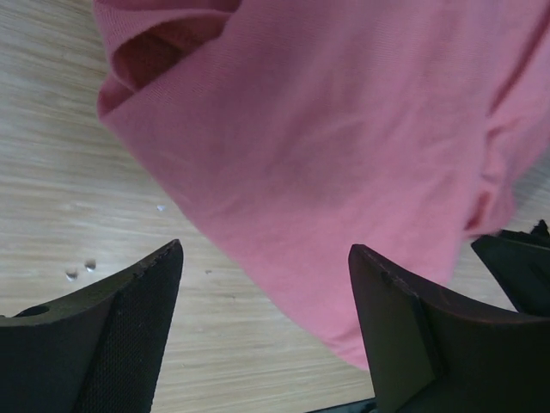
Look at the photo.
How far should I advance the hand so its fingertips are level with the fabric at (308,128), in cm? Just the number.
4
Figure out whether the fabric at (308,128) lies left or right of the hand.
right
